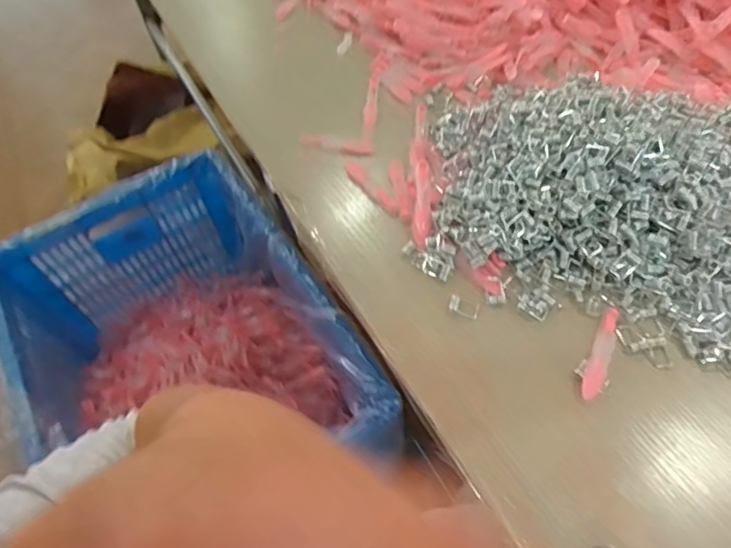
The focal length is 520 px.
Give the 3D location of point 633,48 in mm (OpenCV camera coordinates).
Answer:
(293, -247, 572)

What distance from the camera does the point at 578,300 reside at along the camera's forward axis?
1.352ft

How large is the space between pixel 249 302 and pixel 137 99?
2.604ft

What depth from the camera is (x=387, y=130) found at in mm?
548

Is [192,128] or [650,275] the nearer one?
[650,275]

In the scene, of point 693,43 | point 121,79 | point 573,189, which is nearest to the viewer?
point 573,189

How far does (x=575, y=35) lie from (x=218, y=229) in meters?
0.845

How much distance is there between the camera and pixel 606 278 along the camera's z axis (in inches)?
16.37

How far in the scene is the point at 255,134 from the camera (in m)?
1.180

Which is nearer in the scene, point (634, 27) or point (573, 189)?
point (573, 189)

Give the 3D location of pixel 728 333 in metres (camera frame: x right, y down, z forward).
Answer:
(0.267, 0.043, 0.387)

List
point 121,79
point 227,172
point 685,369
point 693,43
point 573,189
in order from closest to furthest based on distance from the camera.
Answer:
point 685,369
point 573,189
point 693,43
point 227,172
point 121,79

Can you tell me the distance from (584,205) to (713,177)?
0.350ft

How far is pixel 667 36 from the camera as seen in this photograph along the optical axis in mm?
563

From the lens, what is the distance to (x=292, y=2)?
679 mm

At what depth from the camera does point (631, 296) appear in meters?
0.409

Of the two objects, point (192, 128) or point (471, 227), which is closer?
point (471, 227)

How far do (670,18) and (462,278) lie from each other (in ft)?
1.386

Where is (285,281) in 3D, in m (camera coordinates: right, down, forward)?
(-0.142, 0.014, 0.919)

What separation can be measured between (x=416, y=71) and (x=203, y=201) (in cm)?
66.9

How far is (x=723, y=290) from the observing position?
1.309 ft

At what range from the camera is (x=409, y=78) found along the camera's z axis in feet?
1.918

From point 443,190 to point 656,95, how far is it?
0.735 feet
